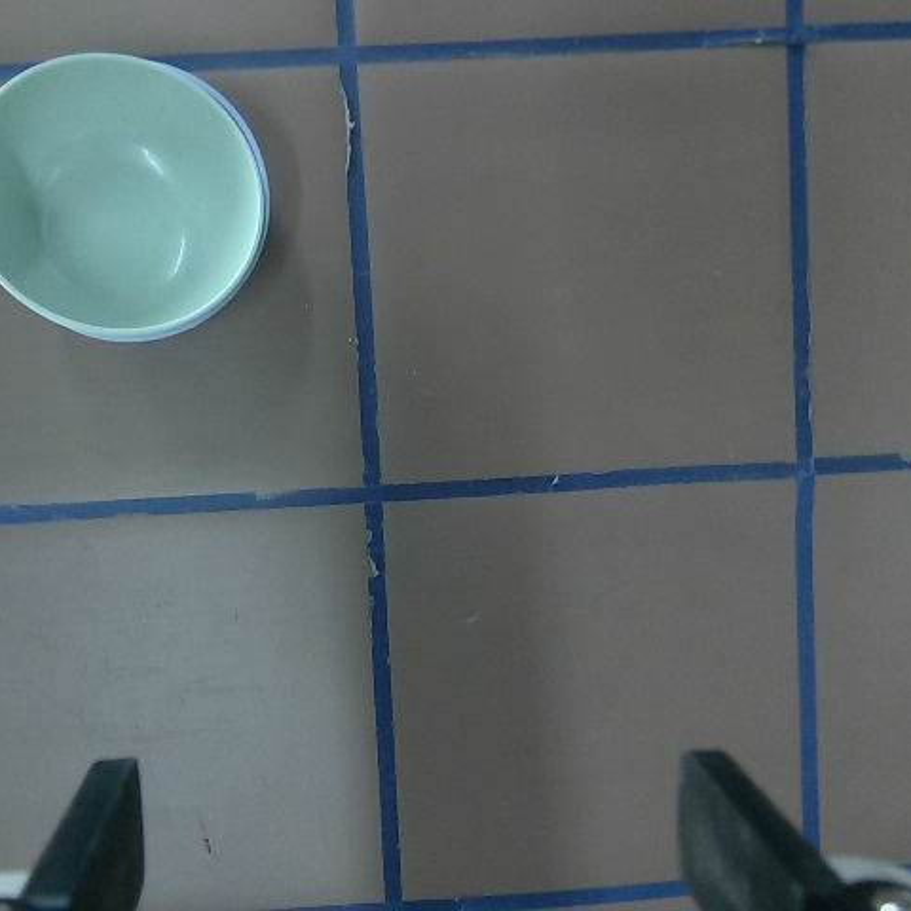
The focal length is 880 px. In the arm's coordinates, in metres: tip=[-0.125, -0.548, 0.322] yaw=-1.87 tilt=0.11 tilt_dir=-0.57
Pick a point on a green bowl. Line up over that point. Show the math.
Green bowl: pixel (116, 198)
Going straight down, the gripper lands at: (345, 558)
Error right in the image ≈ -0.119 m
Error up in the image ≈ 0.196 m
Image right, in the arm's axes = (cos(yaw), sin(yaw)) = (cos(-1.87), sin(-1.87)) = (-0.295, -0.956)
Image up, in the arm's axes = (-sin(yaw), cos(yaw)) = (0.956, -0.295)
Move = error right × image right + error up × image up = -0.119 × (-0.295, -0.956) + 0.196 × (0.956, -0.295) = (0.222, 0.056) m
New position = tip + move = (-0.125, -0.548) + (0.222, 0.056) = (0.097, -0.492) m
Length of the move = √(0.222² + 0.056²) = 0.229 m
Lined up before the move (within 0.02 m)? 0.229 ≥ 0.02, so no
